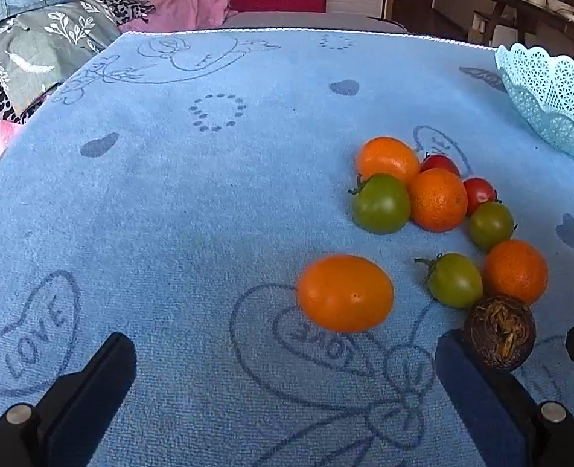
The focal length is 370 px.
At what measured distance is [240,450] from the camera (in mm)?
134

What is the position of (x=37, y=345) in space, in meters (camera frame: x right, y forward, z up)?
(-0.130, 0.156, -0.059)

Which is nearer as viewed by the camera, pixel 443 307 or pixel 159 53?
pixel 443 307

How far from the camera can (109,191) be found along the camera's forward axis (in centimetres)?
23.6

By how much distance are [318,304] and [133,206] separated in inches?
5.52

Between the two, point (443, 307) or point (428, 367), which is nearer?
point (428, 367)

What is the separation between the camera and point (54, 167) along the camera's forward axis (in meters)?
0.26

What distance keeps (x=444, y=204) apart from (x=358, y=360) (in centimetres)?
10.4

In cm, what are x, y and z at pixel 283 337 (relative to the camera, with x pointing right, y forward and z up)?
(-0.2, 17.3, -5.0)

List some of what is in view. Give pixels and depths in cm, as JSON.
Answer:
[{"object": "blue towel", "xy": [167, 222], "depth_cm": 21.9}]

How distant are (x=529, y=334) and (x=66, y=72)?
101.0cm

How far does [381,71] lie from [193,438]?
40.2 cm

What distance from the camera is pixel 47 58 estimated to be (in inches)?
28.42

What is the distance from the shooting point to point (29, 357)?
0.15m

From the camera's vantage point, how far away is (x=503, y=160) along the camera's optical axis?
11.12 inches

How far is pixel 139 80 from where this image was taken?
0.36 meters

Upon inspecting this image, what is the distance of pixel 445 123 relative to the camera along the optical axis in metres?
0.32

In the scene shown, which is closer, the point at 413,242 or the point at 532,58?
the point at 413,242
